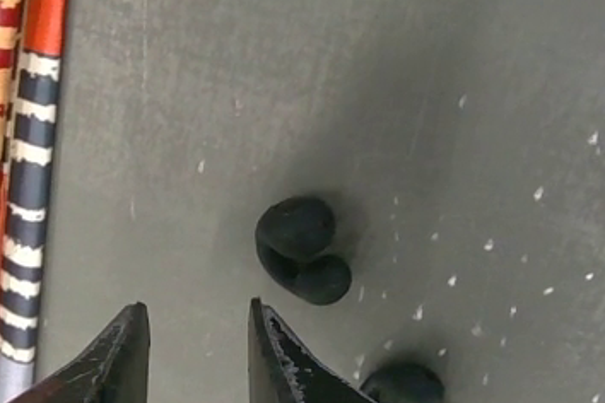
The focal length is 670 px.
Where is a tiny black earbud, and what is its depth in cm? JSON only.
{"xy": [296, 231], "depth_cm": 15.0}
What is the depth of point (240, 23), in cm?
15.3
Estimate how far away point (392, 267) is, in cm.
15.8
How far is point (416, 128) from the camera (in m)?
0.146
